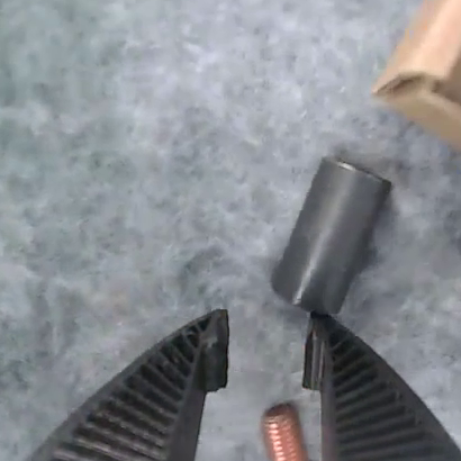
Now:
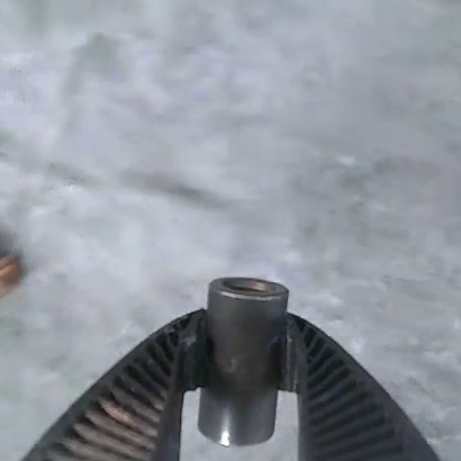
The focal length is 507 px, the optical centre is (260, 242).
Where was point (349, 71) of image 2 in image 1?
out of view
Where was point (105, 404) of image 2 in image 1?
on the gripper
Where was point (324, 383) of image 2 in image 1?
on the gripper
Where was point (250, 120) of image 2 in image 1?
out of view
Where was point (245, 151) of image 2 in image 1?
out of view
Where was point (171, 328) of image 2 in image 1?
on the gripper
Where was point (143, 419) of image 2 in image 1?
on the gripper
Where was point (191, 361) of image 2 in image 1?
on the gripper
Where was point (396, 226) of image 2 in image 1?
out of view
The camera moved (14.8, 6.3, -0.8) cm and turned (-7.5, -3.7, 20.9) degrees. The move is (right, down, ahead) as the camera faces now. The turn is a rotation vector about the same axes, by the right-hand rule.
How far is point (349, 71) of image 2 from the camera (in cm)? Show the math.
Match in image 1: out of view, so can't triangulate
Depth ≈ 15.2 cm
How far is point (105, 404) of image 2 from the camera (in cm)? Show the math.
Match in image 1: it moves with the camera, so can't triangulate
Depth ≈ 9.4 cm
